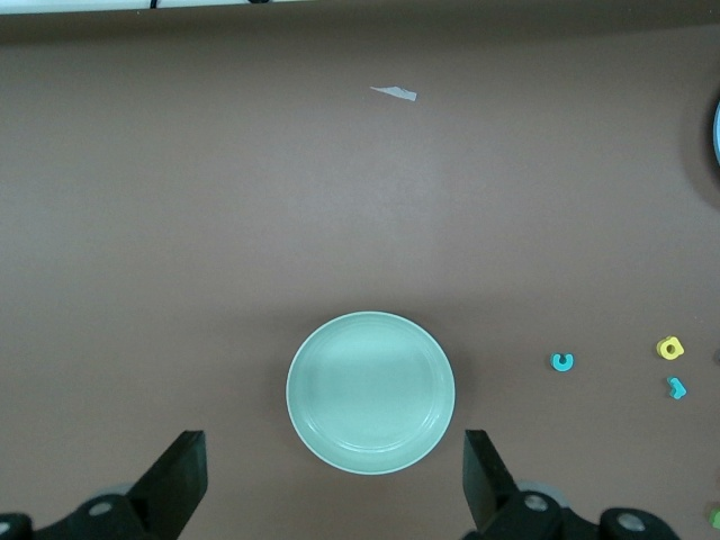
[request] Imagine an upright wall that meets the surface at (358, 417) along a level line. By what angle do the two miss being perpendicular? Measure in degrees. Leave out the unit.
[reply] 1
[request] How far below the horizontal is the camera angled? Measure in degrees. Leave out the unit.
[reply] 86
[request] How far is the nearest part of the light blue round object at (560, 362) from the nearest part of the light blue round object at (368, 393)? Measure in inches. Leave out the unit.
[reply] 5
